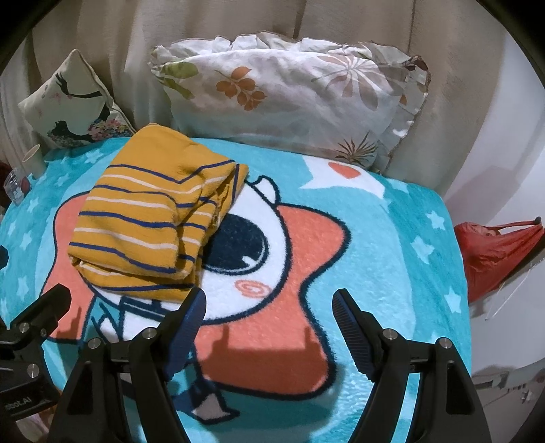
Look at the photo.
[request] Give the depth of the point at (244,77) relative to the camera. Tell me briefly.
[reply] Looks like 0.26 m.
[request] Find the depth of the point at (221,214). Tell me briefly.
[reply] About 0.27 m.
[request] depth of the point at (152,124)
Answer in a sentence.
[reply] It's 0.31 m away.
[request] Taking the point at (175,276) as the reference, how far behind it is the point at (357,203) in depth? Tell me briefly.
[reply] Something like 0.14 m.
[request] What's the depth to the point at (425,126)? Answer in a sentence.
[reply] I'd estimate 0.27 m.
